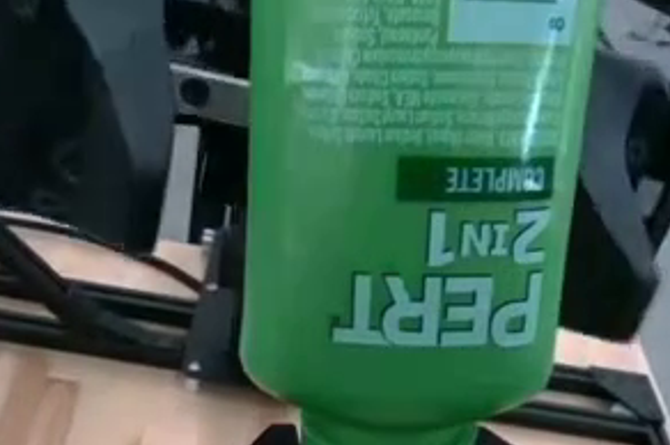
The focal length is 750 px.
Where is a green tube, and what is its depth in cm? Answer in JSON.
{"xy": [423, 8], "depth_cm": 6.8}
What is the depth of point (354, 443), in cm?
8.5
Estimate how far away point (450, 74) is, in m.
0.070
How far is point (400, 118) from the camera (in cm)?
7.2
